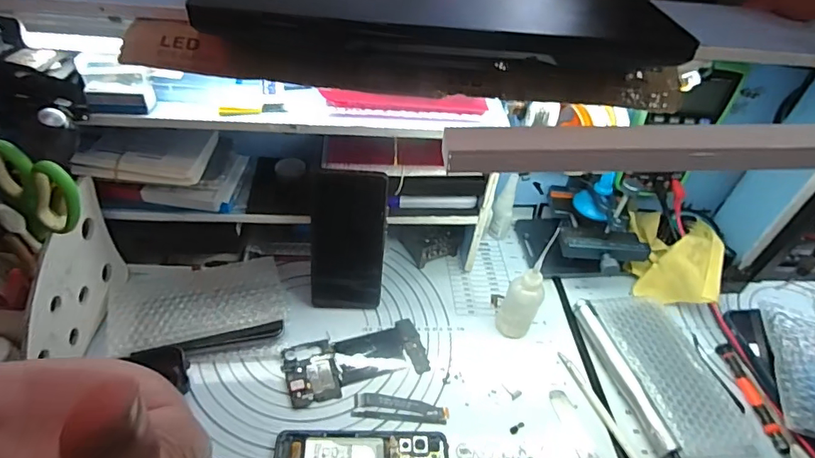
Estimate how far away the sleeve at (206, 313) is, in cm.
51.6
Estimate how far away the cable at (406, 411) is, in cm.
46.9
